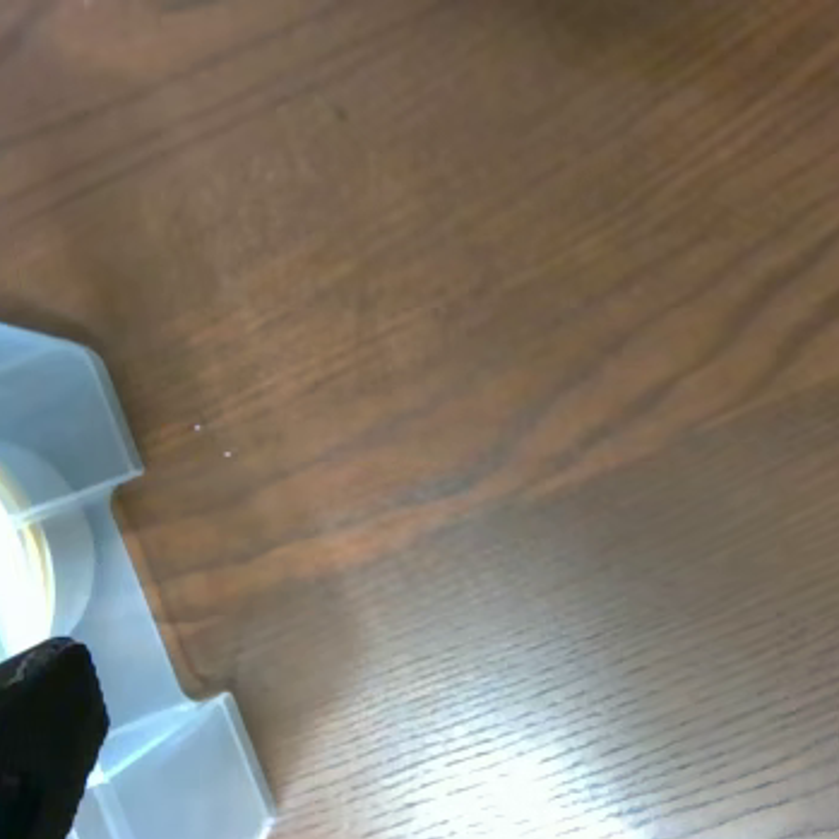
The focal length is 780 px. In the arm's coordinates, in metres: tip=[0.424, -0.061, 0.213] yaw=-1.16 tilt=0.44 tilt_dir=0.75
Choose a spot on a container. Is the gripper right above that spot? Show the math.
Container: pixel (49, 441)
Going straight down, the gripper lands at: (549, 507)
Offset right in the image ≈ -0.205 m
Offset up in the image ≈ 0.025 m
Image right, in the arm's axes = (cos(yaw), sin(yaw)) = (cos(-1.16), sin(-1.16)) = (0.399, -0.917)
Image up, in the arm's axes = (-sin(yaw), cos(yaw)) = (0.917, 0.399)
Move = offset right × image right + offset up × image up = -0.205 × (0.399, -0.917) + 0.025 × (0.917, 0.399) = (-0.059, 0.198) m
Goal = tip + move = (0.424, -0.061) + (-0.059, 0.198) = (0.365, 0.137) m
Length of the move = √((-0.059)² + 0.198²) = 0.207 m
Lined up (within 0.02 m)? 0.207 ≥ 0.02, so no
